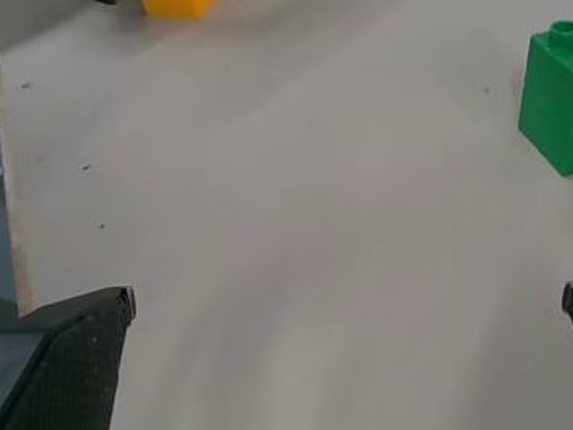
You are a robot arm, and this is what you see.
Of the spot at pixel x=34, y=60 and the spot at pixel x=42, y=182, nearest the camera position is the spot at pixel x=42, y=182.
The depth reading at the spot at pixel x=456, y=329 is 17.3 centimetres.
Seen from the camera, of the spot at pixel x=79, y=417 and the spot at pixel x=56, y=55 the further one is the spot at pixel x=56, y=55.
